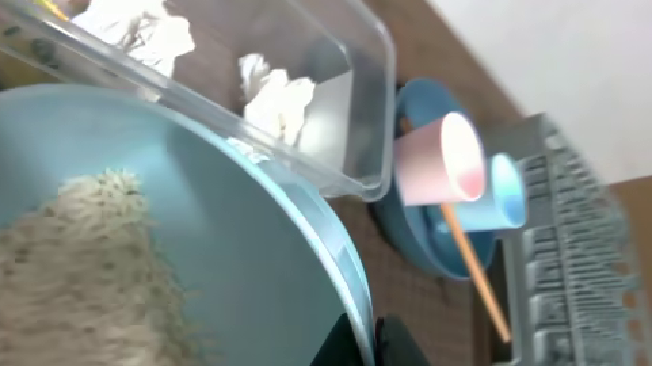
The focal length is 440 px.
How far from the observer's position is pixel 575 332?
0.449m

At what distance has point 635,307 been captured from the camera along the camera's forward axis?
77.7 centimetres

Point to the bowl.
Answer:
[254,232]

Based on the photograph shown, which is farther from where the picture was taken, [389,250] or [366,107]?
[389,250]

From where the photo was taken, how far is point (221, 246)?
12.8 cm

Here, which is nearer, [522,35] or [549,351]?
[549,351]

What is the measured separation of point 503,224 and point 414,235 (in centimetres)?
11.5

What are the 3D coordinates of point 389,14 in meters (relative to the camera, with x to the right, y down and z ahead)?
(0.076, -0.201, 0.518)

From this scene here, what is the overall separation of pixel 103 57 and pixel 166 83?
0.021 m

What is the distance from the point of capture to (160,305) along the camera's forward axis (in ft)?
0.445

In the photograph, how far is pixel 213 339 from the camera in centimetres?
13.6

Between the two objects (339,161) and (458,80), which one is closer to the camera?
(339,161)

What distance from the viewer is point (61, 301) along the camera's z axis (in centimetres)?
13.1

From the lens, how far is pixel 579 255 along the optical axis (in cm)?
63.2

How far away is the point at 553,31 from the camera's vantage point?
63.2 centimetres

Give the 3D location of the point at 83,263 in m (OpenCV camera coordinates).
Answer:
(-0.069, 0.023, 0.132)

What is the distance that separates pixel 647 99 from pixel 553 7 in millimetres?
318

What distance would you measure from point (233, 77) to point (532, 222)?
1.296 ft
